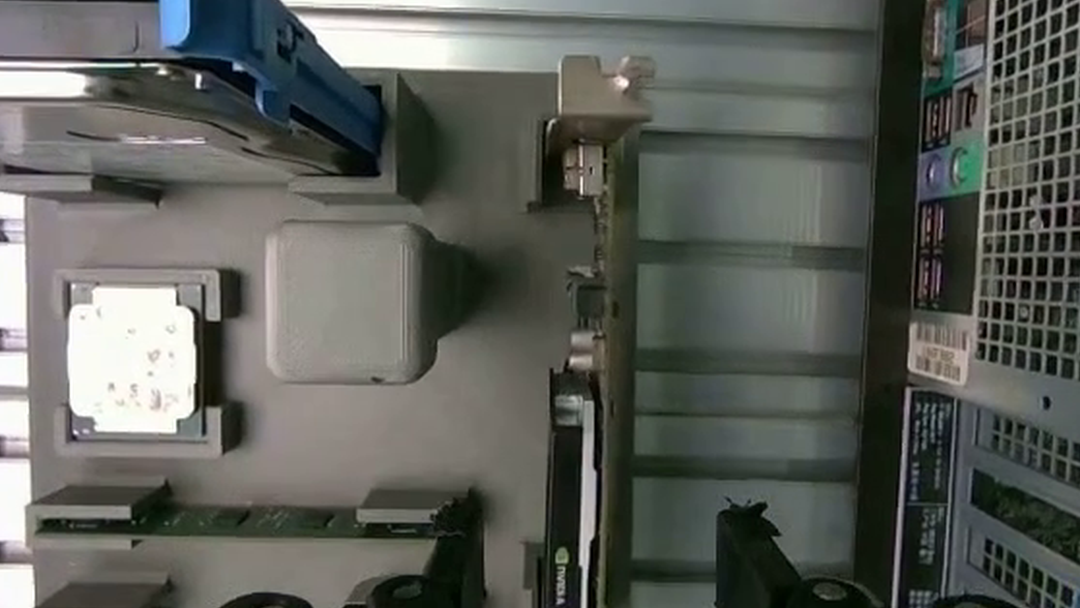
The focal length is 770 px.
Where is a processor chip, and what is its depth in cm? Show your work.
Pixel: (132, 359)
Opposite edges: (132, 287), (132, 432)
Apparent span = 432 − 287 = 145 px
Physical span ≈ 5.0 cm
Distance from the camera = focal length × physical span ÷ apparent span = 770 × 5.0 ÷ 145 = 26.6 cm
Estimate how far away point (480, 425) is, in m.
0.277
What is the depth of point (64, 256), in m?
0.270
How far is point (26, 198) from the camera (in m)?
0.270
